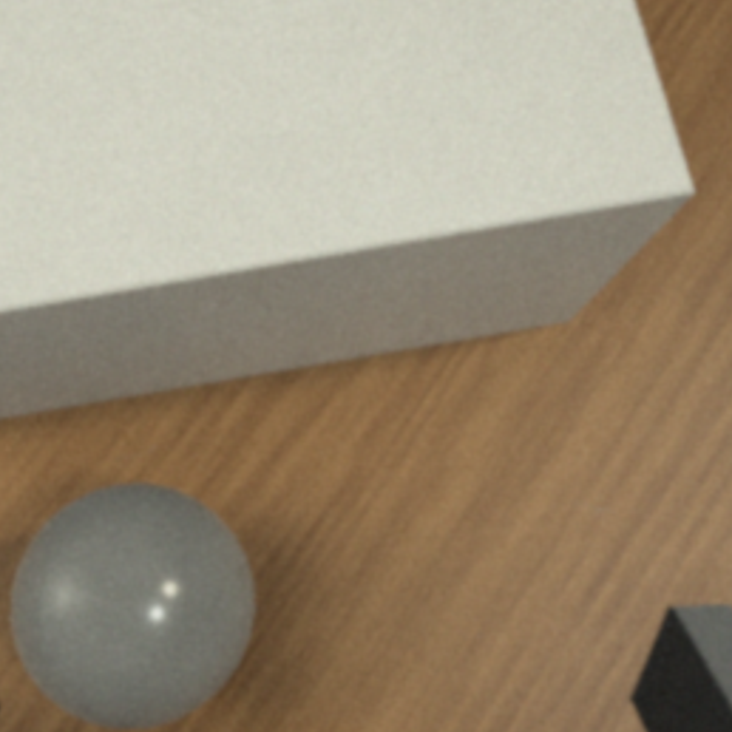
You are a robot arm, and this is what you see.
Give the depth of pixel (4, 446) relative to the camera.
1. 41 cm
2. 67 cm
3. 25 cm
3.
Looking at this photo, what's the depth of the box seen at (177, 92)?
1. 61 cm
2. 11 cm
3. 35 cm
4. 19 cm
4.
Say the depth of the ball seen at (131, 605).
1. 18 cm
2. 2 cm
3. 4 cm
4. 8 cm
1.
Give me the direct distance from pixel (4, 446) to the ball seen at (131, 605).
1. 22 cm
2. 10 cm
2.
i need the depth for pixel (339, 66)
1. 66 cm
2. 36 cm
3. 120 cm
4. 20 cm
4.
